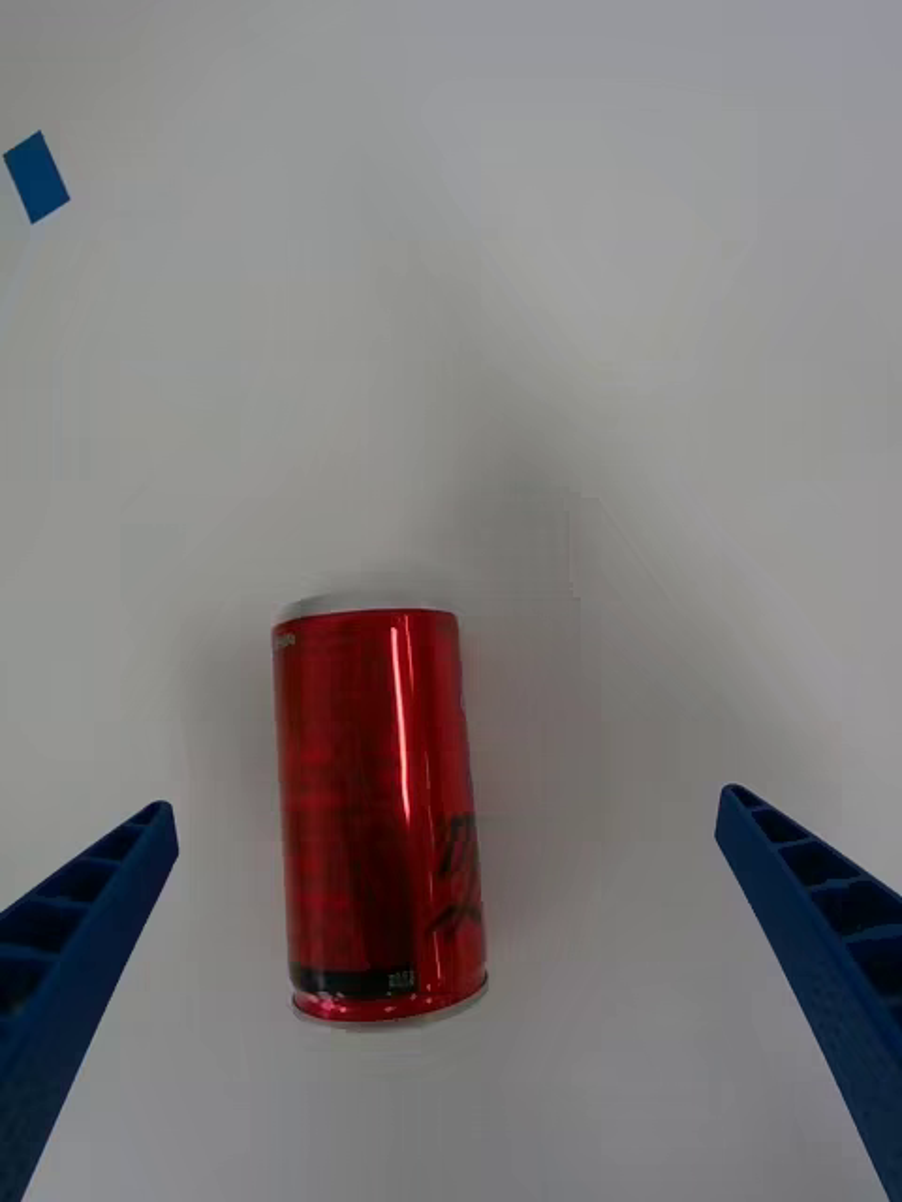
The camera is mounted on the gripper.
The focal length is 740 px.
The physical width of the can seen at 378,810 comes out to 5 centimeters.
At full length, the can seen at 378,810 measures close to 10 centimeters.
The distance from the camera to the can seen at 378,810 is 18 centimeters.
